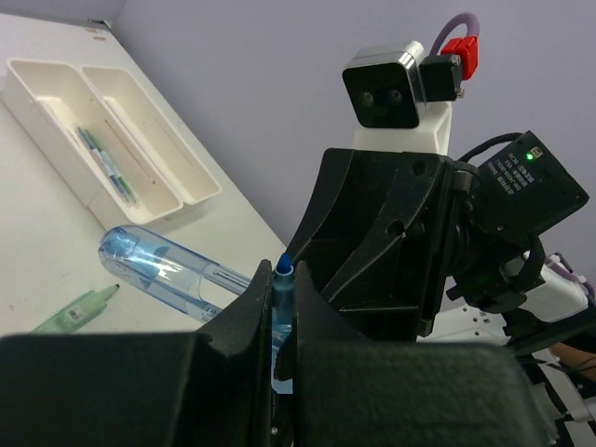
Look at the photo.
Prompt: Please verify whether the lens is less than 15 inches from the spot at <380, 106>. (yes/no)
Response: Yes

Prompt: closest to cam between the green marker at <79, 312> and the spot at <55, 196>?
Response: The green marker at <79, 312>.

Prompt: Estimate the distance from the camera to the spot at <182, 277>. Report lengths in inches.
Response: I'd say 5.2 inches.

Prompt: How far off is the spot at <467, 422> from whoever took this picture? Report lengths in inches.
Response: Somewhere near 1.2 inches.

